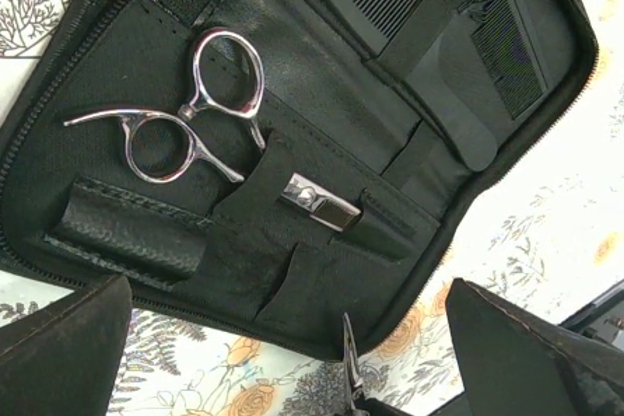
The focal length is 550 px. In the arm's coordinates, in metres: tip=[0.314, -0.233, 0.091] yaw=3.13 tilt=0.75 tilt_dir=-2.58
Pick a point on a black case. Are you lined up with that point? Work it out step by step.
Black case: at (412, 16)
Where the gripper would land if it went straight down: (182, 209)
Error right in the image ≈ 0.096 m
Error up in the image ≈ 0.057 m
Image right, in the arm's axes = (cos(yaw), sin(yaw)) = (cos(3.13), sin(3.13)) = (-1.000, 0.012)
Image up, in the arm's axes = (-sin(yaw), cos(yaw)) = (-0.012, -1.000)
Move = error right × image right + error up × image up = 0.096 × (-1.000, 0.012) + 0.057 × (-0.012, -1.000) = (-0.097, -0.056) m
Target = tip + move = (0.314, -0.233) + (-0.097, -0.056) = (0.217, -0.289) m
Distance to move = √((-0.097)² + (-0.056)²) = 0.112 m
Lined up (within 0.02 m)? 0.112 ≥ 0.02, so no
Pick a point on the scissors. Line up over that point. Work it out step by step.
Scissors: at (319, 202)
Where the gripper would land if it went straight down: (182, 209)
Error right in the image ≈ 0.060 m
Error up in the image ≈ -0.014 m
Image right, in the arm's axes = (cos(yaw), sin(yaw)) = (cos(3.13), sin(3.13)) = (-1.000, 0.012)
Image up, in the arm's axes = (-sin(yaw), cos(yaw)) = (-0.012, -1.000)
Move = error right × image right + error up × image up = 0.060 × (-1.000, 0.012) + (-0.014) × (-0.012, -1.000) = (-0.060, 0.015) m
Target = tip + move = (0.314, -0.233) + (-0.060, 0.015) = (0.254, -0.218) m
Distance to move = √((-0.060)² + 0.015²) = 0.062 m
Already lined up (within 0.02 m)? 0.062 ≥ 0.02, so no
